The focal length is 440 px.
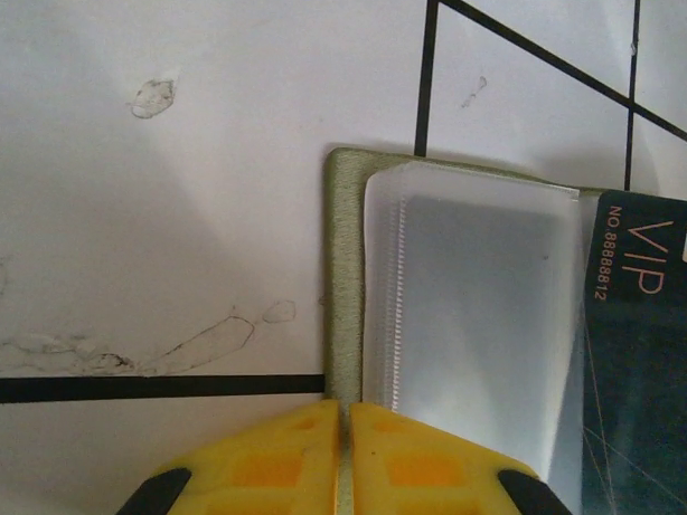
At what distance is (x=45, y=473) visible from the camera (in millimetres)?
69

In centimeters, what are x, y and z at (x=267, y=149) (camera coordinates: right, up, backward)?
(-1.5, 2.2, -9.0)

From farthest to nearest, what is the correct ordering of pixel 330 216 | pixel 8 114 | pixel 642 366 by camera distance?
pixel 642 366
pixel 330 216
pixel 8 114

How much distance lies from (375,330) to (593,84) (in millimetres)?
123

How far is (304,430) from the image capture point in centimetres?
7.7

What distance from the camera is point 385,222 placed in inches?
3.83

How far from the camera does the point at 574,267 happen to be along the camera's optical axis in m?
0.12

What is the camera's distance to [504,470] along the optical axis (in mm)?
64

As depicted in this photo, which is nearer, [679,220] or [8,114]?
[8,114]

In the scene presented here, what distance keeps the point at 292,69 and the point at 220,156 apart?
25 mm

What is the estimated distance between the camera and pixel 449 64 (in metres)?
0.12

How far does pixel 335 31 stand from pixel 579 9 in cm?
10.1

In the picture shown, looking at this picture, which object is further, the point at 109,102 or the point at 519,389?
the point at 519,389

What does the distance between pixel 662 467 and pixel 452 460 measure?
3.44 inches

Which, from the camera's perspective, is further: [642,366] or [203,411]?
[642,366]

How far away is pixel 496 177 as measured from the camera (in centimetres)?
11.1

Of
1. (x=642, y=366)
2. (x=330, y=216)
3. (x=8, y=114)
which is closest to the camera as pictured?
(x=8, y=114)

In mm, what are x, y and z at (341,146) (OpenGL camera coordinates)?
(0, 25, -100)

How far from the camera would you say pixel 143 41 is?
7.8 cm

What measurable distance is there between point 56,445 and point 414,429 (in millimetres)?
60

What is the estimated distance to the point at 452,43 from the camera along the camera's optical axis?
0.388 feet

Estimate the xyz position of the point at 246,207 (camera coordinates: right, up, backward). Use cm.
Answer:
(-1.9, 1.0, -8.8)

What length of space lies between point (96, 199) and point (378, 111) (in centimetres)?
6.4
